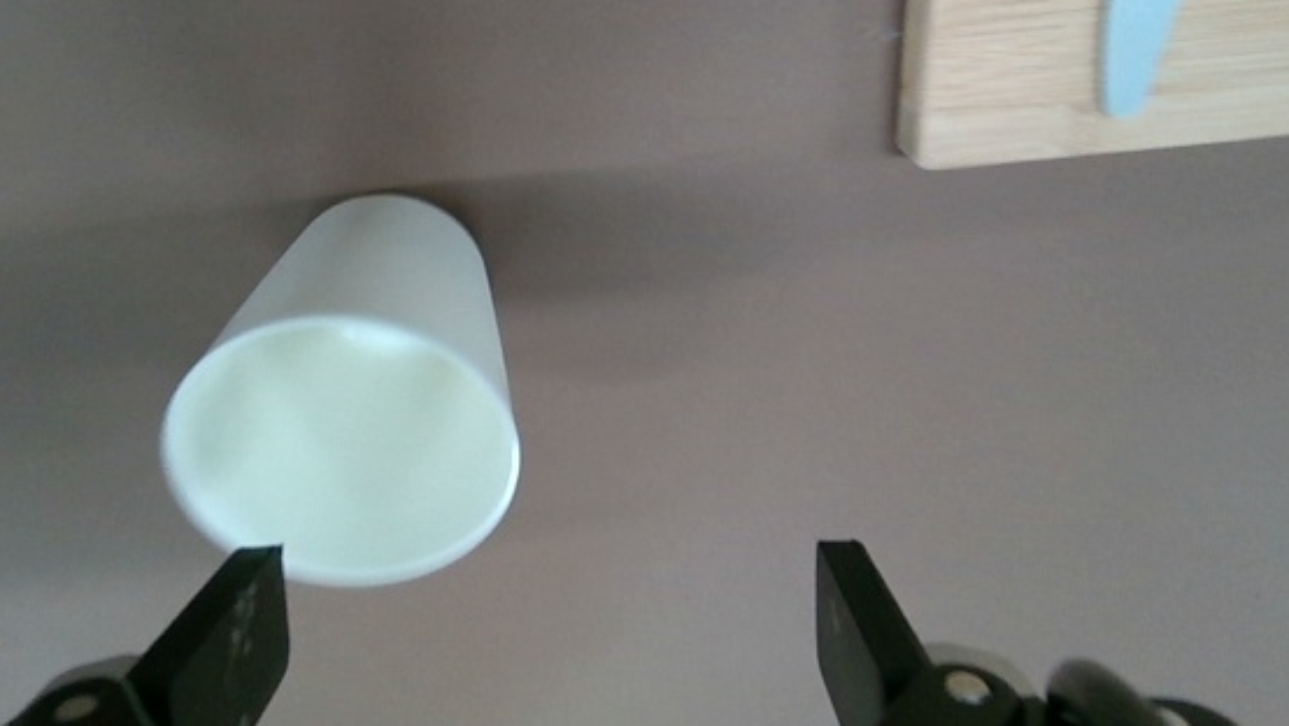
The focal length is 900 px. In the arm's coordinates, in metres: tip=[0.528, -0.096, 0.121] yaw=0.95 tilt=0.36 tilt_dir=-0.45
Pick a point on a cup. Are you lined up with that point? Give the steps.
Cup: at (343, 429)
Where the gripper would land: (543, 248)
Gap right in the picture ≈ -0.056 m
Gap up in the picture ≈ -0.033 m
Picture right, in the arm's axes = (cos(yaw), sin(yaw)) = (cos(0.95), sin(0.95)) = (0.582, 0.813)
Picture up, in the arm's axes = (-sin(yaw), cos(yaw)) = (-0.813, 0.582)
Move = gap right * picture right + gap up * picture up = -0.056 * (0.582, 0.813) + (-0.033) * (-0.813, 0.582) = (-0.006, -0.065) m
Goal = tip + move = (0.528, -0.096) + (-0.006, -0.065) = (0.522, -0.161) m
Length of the move = sqrt((-0.006)^2 + (-0.065)^2) = 0.065 m
Lined up (within 0.02 m)? 0.065 >= 0.02, so no
